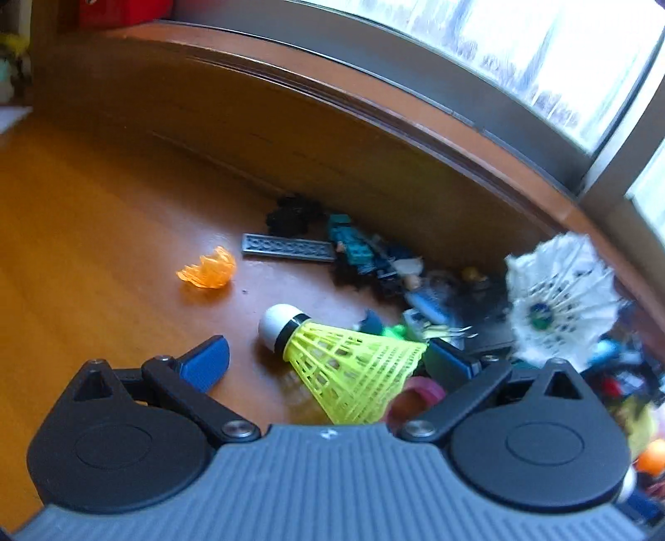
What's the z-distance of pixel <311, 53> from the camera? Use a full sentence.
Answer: From the lens, pixel <311, 53> is about 25.2 cm away.
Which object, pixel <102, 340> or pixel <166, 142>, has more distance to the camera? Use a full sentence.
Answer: From the camera's viewpoint, the farther of pixel <102, 340> and pixel <166, 142> is pixel <166, 142>.
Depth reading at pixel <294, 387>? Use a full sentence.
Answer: In camera coordinates, pixel <294, 387> has a depth of 15.6 cm.
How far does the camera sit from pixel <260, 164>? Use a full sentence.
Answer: Relative to the camera, pixel <260, 164> sits at a depth of 23.4 cm.
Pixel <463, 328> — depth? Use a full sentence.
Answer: The camera's distance to pixel <463, 328> comes out to 18.5 cm.
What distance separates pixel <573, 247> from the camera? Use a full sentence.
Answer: The camera is separated from pixel <573, 247> by 11.7 cm.
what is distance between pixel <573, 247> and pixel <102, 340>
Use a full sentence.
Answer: The direct distance between pixel <573, 247> and pixel <102, 340> works out to 25.0 cm.
